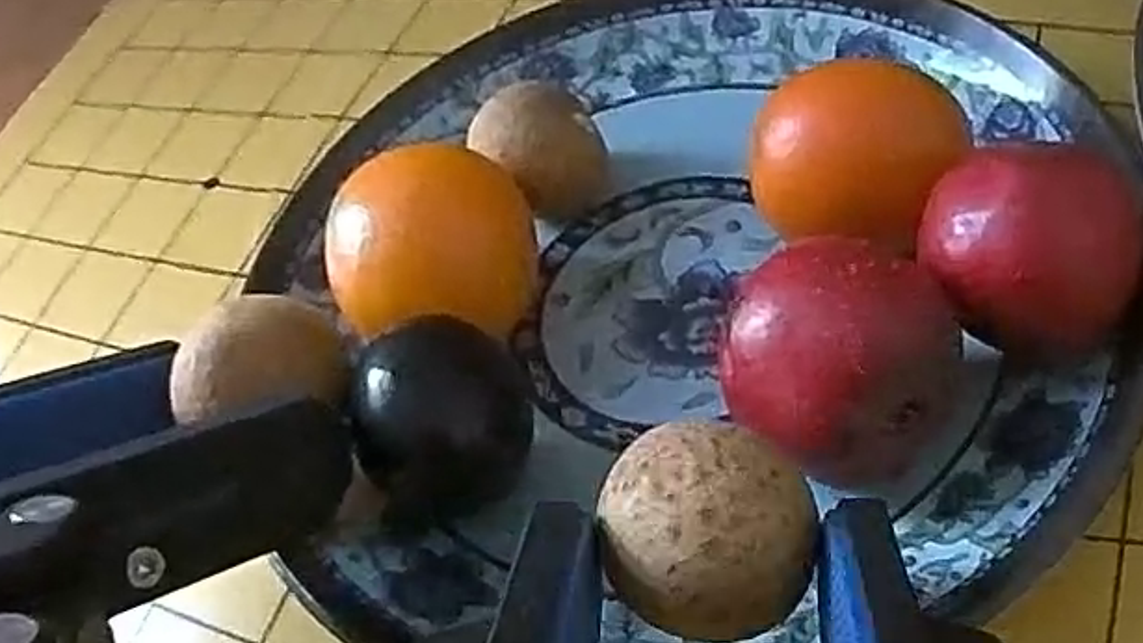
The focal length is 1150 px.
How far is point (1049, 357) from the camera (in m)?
0.152
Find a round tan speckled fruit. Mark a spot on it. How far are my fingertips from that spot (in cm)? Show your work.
Where the fingertips would meet: pixel (725, 558), depth ≈ 12.9 cm
Round tan speckled fruit: pixel (709, 528), depth ≈ 11.3 cm
Forward = object depth - fingertip depth = 11.3 - 12.9 = -1.6 cm
Right of the fingertips ≈ -0.2 cm
Down from the fingertips ≈ -0.8 cm
Distance = sqrt(forward^2 + right^2 + down^2) = sqrt((-1.6)^2 + (-0.2)^2 + (-0.8)^2) = 1.8 cm
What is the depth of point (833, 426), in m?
0.139
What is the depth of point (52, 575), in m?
0.094
